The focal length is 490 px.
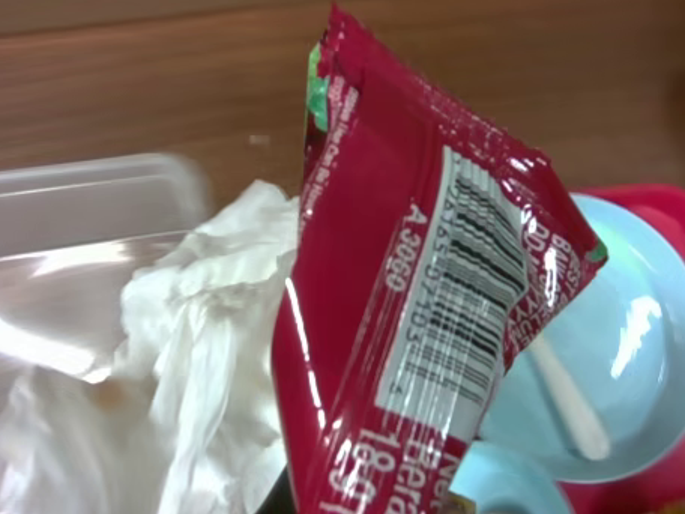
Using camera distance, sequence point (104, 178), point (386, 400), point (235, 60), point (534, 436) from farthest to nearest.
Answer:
point (235, 60)
point (104, 178)
point (534, 436)
point (386, 400)

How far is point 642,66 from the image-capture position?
1.234 ft

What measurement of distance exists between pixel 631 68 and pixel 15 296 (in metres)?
0.471

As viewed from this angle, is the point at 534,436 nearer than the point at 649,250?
Yes

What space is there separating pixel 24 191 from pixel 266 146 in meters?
0.162

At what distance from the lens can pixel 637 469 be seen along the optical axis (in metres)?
0.297

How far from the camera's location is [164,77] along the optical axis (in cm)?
34.8

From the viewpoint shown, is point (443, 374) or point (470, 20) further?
point (470, 20)

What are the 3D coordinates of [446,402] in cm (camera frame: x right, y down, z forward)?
(1.3, 1.9, 6.2)

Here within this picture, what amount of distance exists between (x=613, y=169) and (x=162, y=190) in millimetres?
324

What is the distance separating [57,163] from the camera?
331 mm

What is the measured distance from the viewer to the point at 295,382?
6.2 cm

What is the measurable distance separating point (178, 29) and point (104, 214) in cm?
14.5

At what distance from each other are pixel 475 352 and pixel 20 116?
37.7 centimetres

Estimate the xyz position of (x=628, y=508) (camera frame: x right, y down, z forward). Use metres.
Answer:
(0.187, 0.164, 0.309)

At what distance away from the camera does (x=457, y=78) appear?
0.363m

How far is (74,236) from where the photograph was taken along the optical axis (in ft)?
1.046

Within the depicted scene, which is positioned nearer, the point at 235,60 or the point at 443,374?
the point at 443,374

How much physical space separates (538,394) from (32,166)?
370 millimetres

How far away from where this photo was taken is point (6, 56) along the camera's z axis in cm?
34.4

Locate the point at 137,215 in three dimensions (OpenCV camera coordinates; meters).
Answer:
(-0.136, -0.027, 0.326)

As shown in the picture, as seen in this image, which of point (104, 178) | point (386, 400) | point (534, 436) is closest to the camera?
point (386, 400)

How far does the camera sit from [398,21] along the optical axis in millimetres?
369
